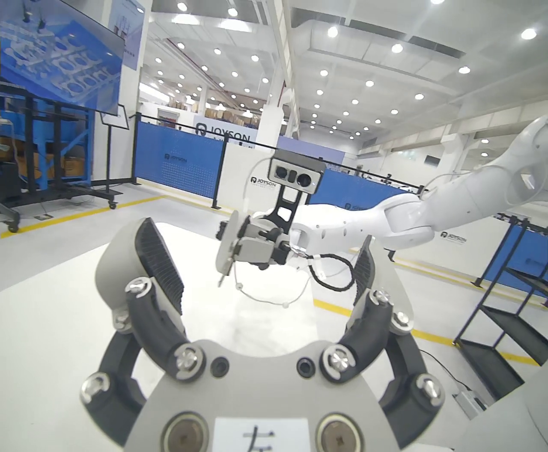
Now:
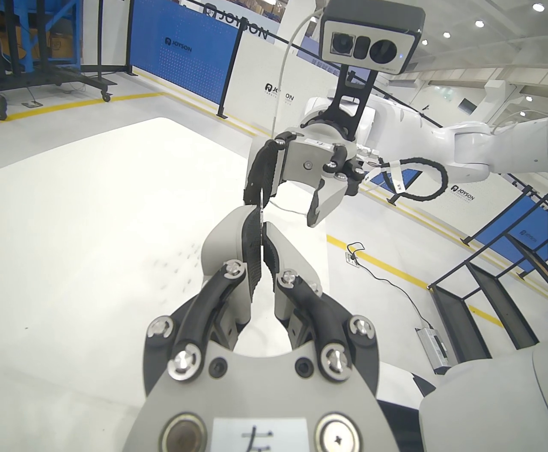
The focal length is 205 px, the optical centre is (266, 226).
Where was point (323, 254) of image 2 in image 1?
[312, 328]
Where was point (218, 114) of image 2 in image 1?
[212, 207]
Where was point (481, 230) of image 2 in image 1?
[488, 268]
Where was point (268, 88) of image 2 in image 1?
[253, 180]
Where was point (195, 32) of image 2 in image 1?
[189, 148]
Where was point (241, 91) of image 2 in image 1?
[230, 185]
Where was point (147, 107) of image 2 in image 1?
[149, 209]
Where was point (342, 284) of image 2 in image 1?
hidden
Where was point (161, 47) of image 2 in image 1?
[162, 161]
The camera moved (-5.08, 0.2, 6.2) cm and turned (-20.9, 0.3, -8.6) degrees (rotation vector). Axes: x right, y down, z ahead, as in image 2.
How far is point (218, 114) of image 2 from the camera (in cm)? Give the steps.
Match in image 1: (212, 207)
Lens distortion: small
Corrected for the turn = (212, 207) rotated by (20.9, -0.3, 8.6) degrees = (214, 116)
Disparity in x = 214 - 218 = -4 px, too small to triangulate
Depth by eye ~ 306.4 cm
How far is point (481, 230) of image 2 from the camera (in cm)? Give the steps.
Match in image 1: (488, 268)
Lens distortion: too large to triangulate
Depth by eye ~ 322.1 cm
